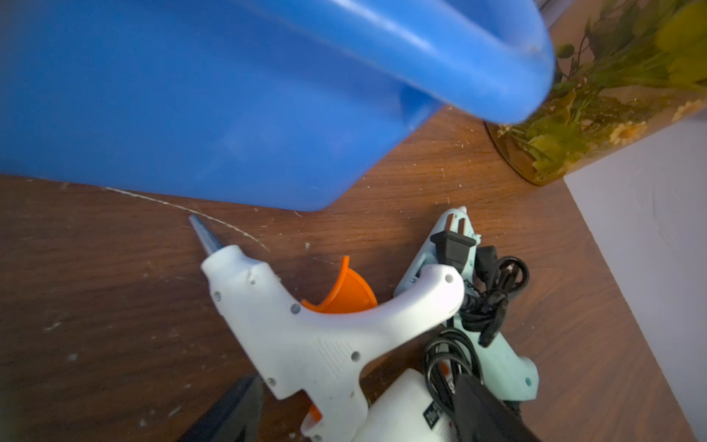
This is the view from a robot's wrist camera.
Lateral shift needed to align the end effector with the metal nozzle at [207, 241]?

6.9 cm to the left.

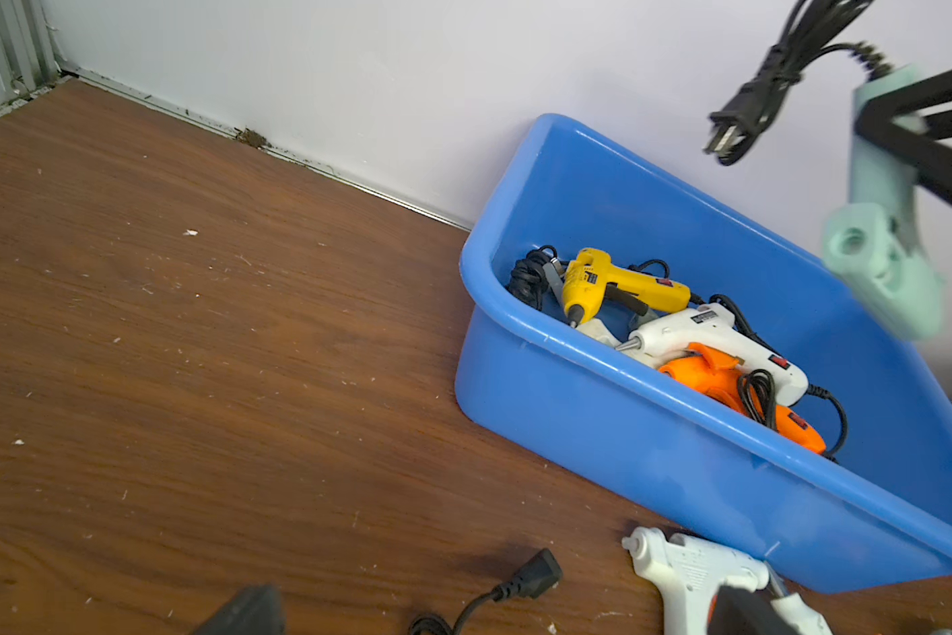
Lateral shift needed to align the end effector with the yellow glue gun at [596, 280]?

9.5 cm to the right.

